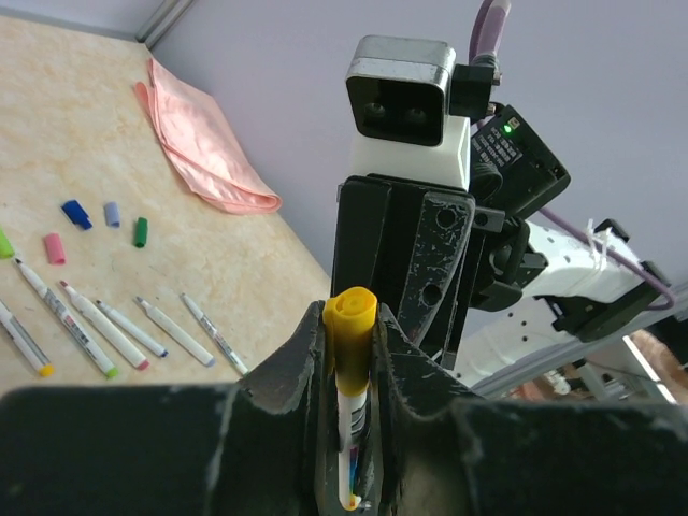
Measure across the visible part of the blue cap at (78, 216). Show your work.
Physical size ≈ 3.4 cm
Edges: (66, 202), (88, 228)
Size in the image = √((88 − 66)² + (228 − 202)²) = 34 px
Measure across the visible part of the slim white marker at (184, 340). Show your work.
Physical size ≈ 11.1 cm
Edges: (136, 298), (212, 364)
Size in the image = √((212 − 136)² + (364 − 298)²) = 101 px
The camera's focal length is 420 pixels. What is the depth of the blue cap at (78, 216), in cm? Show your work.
Distance from the camera = focal length × physical size ÷ size in the image = 420 × 3.4 ÷ 34 = 42.0 cm
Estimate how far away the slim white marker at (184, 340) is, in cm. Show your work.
Distance from the camera = focal length × physical size ÷ size in the image = 420 × 11.1 ÷ 101 = 46.2 cm
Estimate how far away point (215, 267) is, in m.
0.593
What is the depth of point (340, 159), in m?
0.853
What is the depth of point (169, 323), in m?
0.461
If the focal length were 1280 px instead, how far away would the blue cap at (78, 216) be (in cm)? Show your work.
Distance from the camera = focal length × physical size ÷ size in the image = 1280 × 3.4 ÷ 34 = 128.0 cm
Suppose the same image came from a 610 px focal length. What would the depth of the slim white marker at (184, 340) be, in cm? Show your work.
Distance from the camera = focal length × physical size ÷ size in the image = 610 × 11.1 ÷ 101 = 67.0 cm
